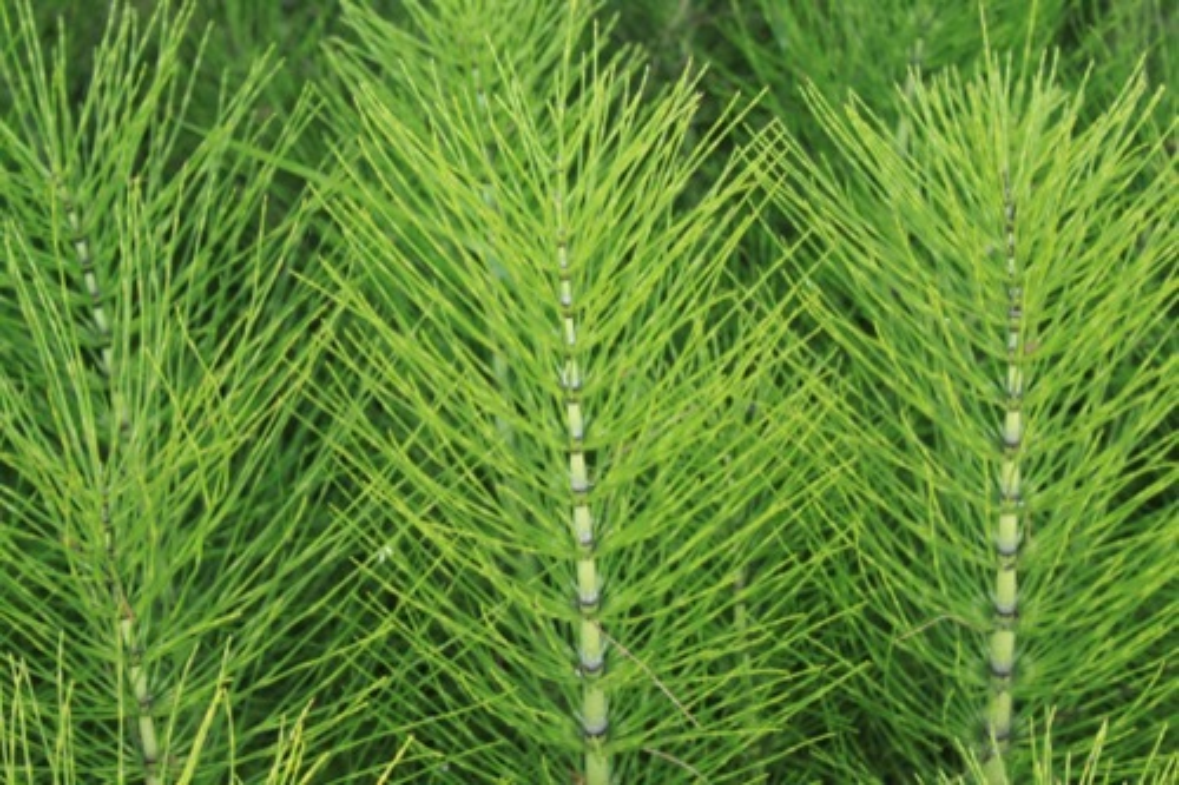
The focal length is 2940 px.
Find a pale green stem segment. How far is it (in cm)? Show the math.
Location: (581, 536)
Opposite edges: (562, 192), (600, 781)
Size in pixels = √((600 − 562)² + (781 − 192)²) = 590 px
True size ≈ 29.9 cm
Depth = focal length × true size ÷ size in pixels = 2940 × 29.9 ÷ 590 = 149.0 cm
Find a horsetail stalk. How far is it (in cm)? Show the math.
Location: (1008, 508)
Opposite edges: (998, 781), (1008, 173)
Size in pixels = √((1008 − 998)² + (781 − 173)²) = 608 px
True size ≈ 31.1 cm
Depth = focal length × true size ÷ size in pixels = 2940 × 31.1 ÷ 608 = 150.4 cm
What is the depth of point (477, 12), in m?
1.608
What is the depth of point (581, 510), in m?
1.441
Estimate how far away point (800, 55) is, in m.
1.869
